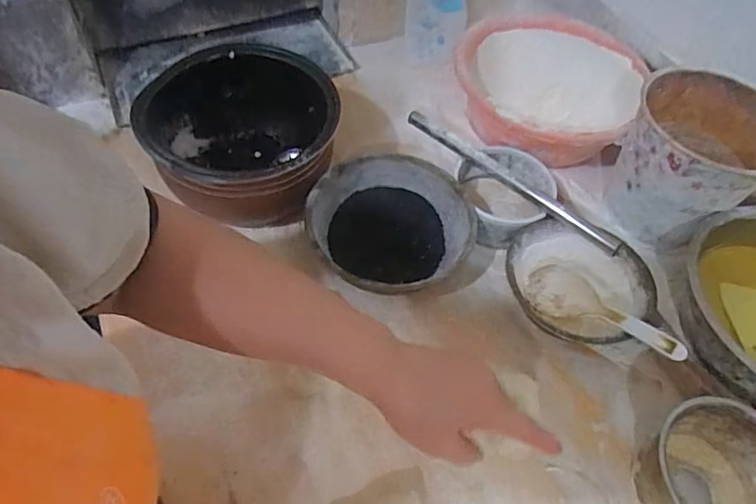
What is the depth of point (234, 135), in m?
0.60
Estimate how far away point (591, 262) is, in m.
0.57
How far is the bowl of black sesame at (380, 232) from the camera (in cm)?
64.0
